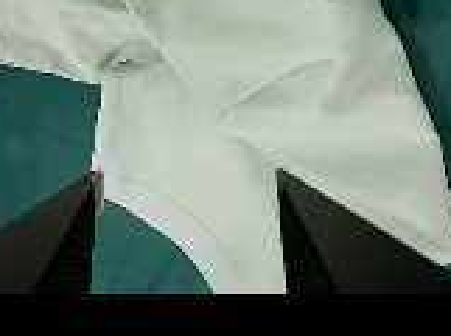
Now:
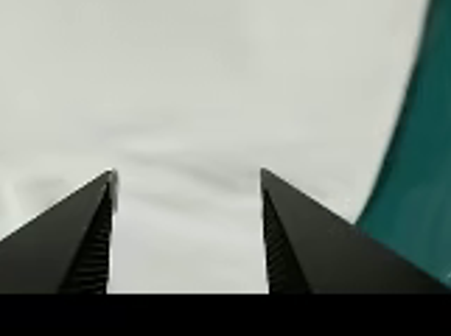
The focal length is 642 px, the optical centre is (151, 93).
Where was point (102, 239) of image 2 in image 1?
on the gripper
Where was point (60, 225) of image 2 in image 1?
on the gripper
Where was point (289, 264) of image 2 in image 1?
on the gripper
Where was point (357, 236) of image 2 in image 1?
on the gripper
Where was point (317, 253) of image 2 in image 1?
on the gripper
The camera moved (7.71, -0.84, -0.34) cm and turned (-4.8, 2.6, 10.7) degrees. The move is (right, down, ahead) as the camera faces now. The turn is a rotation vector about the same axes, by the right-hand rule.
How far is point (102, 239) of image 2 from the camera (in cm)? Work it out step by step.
In image 1: it moves with the camera, so can't triangulate
Depth ≈ 15.0 cm
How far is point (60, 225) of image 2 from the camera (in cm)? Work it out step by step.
In image 1: it moves with the camera, so can't triangulate
Depth ≈ 13.0 cm
